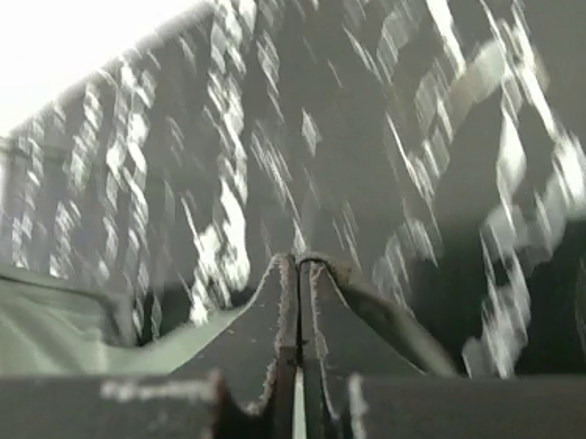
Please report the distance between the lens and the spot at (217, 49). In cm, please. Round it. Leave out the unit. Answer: 44
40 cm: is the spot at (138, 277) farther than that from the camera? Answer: yes
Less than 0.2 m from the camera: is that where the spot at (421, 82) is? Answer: no
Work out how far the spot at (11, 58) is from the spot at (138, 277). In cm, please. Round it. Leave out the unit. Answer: 27
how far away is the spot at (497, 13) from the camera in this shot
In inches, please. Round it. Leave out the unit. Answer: 10
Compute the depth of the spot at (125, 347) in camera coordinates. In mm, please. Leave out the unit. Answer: 475
